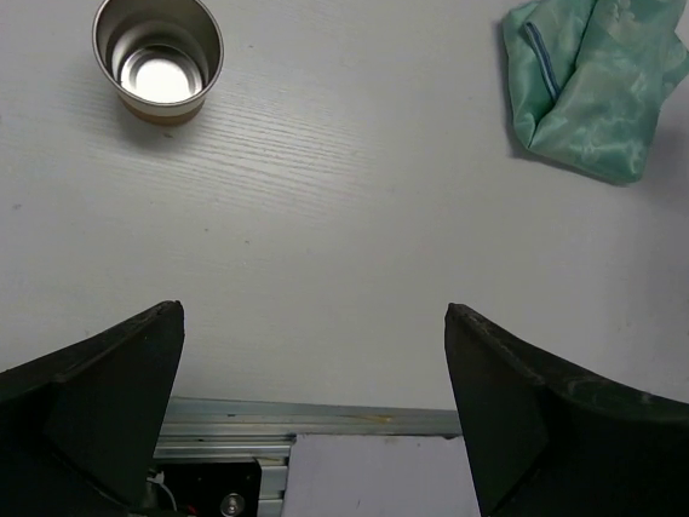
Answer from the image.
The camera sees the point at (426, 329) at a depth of 18.0 in.
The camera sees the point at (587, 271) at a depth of 20.6 in.
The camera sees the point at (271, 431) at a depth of 16.1 in.
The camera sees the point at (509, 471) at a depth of 3.8 in.
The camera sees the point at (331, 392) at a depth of 16.7 in.
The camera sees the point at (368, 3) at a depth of 16.6 in.
